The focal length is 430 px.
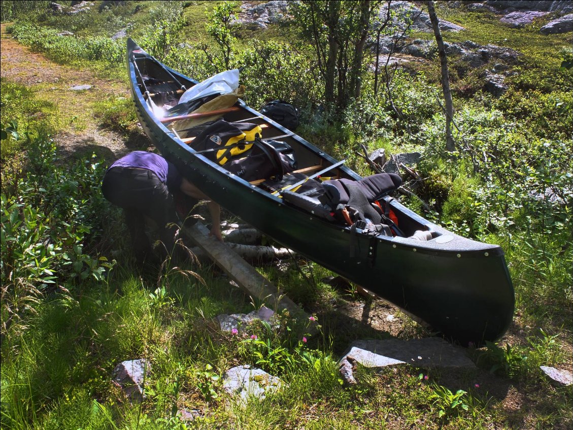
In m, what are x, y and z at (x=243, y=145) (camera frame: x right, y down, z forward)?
(-0.52, -0.84, 5.17)

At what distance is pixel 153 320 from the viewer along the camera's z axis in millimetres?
3305

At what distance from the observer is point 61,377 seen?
9.13 ft

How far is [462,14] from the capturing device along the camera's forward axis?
1890 centimetres

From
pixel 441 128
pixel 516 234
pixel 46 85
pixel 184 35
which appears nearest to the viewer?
pixel 516 234

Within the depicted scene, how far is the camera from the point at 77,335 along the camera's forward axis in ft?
10.4

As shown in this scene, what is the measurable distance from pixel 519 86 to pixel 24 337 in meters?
14.1

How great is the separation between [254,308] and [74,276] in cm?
158

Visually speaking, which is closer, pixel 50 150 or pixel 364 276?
pixel 364 276

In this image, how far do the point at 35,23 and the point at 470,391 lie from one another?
73.7 feet

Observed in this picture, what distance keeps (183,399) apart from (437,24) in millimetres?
6502

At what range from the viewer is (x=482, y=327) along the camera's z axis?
3.28 metres

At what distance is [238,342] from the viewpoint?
3196 mm

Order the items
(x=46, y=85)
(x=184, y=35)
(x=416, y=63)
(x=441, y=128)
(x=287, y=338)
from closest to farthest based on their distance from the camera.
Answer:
(x=287, y=338), (x=441, y=128), (x=46, y=85), (x=416, y=63), (x=184, y=35)

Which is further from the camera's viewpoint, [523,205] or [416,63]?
[416,63]

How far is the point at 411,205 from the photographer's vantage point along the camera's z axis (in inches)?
224

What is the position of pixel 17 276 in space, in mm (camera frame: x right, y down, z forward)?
(-1855, 426, 2941)

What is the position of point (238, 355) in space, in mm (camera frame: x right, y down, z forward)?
(-360, 1051, 3192)

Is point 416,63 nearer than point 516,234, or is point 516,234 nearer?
point 516,234

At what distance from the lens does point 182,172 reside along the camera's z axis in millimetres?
5474

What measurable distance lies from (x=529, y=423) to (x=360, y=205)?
6.71ft

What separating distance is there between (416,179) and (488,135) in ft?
5.43

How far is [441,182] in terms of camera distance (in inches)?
238
